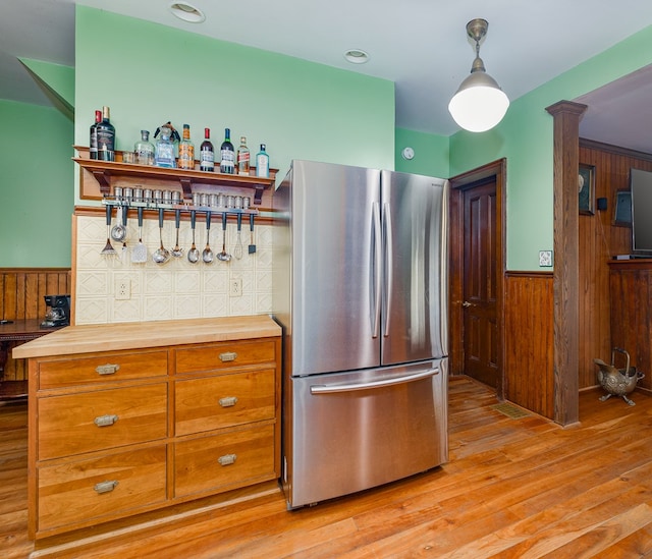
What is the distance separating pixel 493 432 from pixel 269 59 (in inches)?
128

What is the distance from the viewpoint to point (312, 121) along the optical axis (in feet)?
7.96

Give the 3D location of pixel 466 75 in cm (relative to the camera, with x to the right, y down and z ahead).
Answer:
(111, -161, 253)

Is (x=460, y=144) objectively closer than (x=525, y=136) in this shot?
No

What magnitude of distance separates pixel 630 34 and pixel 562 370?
7.67 ft

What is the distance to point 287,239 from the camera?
1.72 meters

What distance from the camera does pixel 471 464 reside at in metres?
2.07

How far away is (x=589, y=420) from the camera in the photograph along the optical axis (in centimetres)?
266

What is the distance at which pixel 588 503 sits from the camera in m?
1.71

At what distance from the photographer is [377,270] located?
1.71m

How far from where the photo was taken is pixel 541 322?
267 cm

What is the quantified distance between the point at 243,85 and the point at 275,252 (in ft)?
4.00

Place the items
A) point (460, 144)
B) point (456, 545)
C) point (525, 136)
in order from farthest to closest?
1. point (460, 144)
2. point (525, 136)
3. point (456, 545)

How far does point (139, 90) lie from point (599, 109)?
11.4 ft

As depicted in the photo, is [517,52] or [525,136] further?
[525,136]

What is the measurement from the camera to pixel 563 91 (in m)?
2.49

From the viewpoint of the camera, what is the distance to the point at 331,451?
1677 mm

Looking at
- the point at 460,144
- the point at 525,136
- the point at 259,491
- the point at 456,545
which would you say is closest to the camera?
the point at 456,545

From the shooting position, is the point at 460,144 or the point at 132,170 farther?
the point at 460,144

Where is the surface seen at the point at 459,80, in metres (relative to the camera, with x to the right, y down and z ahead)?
(1.09, -1.62, 2.61)

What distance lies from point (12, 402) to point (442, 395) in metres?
3.72

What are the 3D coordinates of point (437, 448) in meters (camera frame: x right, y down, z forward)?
(0.68, 1.04, 1.96)

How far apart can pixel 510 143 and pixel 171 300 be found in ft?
10.4
